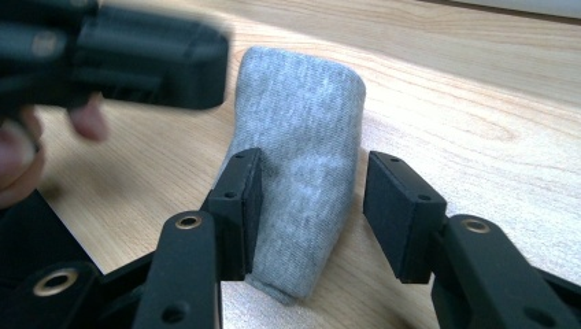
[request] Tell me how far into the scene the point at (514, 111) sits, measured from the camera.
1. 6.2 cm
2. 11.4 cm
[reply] 2. 11.4 cm
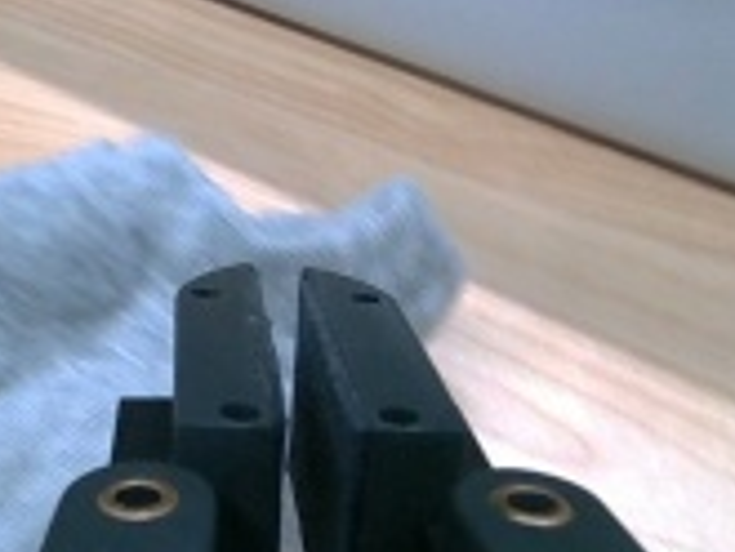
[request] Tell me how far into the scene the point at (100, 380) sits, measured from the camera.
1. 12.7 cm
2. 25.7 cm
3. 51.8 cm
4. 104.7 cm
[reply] 1. 12.7 cm
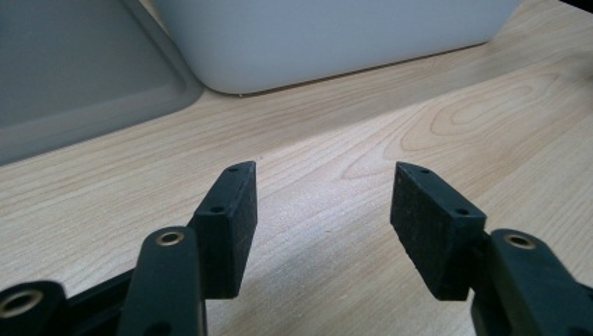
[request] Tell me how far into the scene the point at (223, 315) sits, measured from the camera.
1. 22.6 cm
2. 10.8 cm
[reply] 2. 10.8 cm
